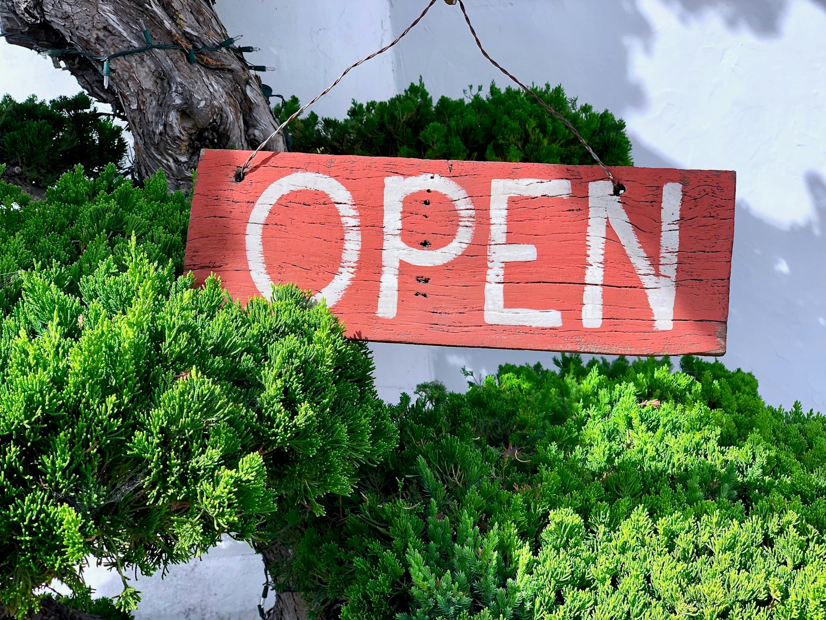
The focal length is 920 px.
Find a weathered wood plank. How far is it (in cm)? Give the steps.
Position in the image: (479, 250)
Opposite edges: (190, 221), (727, 275)
Size in pixels = √((727 - 190)² + (275 - 221)²) = 540 px
Physical size ≈ 45.0 cm
Depth = focal length × physical size / size in pixels = 920 × 45.0 / 540 = 76.7 cm
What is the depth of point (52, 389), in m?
0.568
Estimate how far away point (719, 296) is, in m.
0.757
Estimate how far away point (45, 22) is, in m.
1.089
